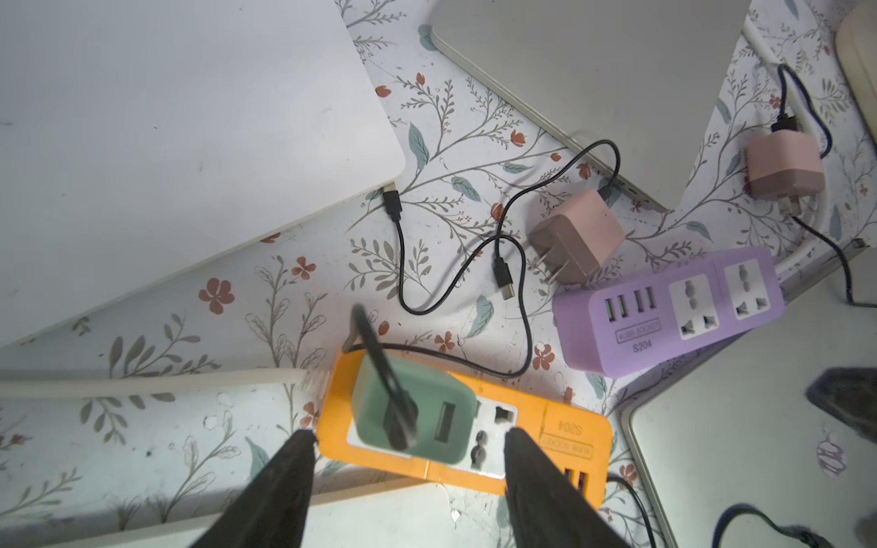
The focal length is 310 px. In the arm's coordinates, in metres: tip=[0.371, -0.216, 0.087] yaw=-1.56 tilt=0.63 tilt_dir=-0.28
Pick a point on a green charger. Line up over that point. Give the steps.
Green charger: at (456, 395)
Where the gripper would land: (388, 389)
Error right in the picture ≈ 0.016 m
Error up in the picture ≈ 0.011 m
Picture right, in the arm's axes = (cos(yaw), sin(yaw)) = (cos(-1.56), sin(-1.56)) = (0.011, -1.000)
Picture up, in the arm's axes = (-sin(yaw), cos(yaw)) = (1.000, 0.011)
Move = error right * picture right + error up * picture up = 0.016 * (0.011, -1.000) + 0.011 * (1.000, 0.011) = (0.011, -0.016) m
Goal = tip + move = (0.371, -0.216) + (0.011, -0.016) = (0.382, -0.232) m
Length of the move = sqrt(0.011^2 + (-0.016)^2) = 0.019 m
Lined up before the move (within 0.02 m)? 0.019 < 0.02, so yes
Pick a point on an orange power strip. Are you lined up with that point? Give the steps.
Orange power strip: at (559, 426)
Where the gripper would land: (388, 389)
Error right in the picture ≈ 0.090 m
Error up in the picture ≈ -0.018 m
Picture right, in the arm's axes = (cos(yaw), sin(yaw)) = (cos(-1.56), sin(-1.56)) = (0.011, -1.000)
Picture up, in the arm's axes = (-sin(yaw), cos(yaw)) = (1.000, 0.011)
Move = error right * picture right + error up * picture up = 0.090 * (0.011, -1.000) + (-0.018) * (1.000, 0.011) = (-0.017, -0.090) m
Goal = tip + move = (0.371, -0.216) + (-0.017, -0.090) = (0.354, -0.306) m
Length of the move = sqrt((-0.017)^2 + (-0.090)^2) = 0.092 m
Lined up (within 0.02 m)? 0.092 >= 0.02, so no
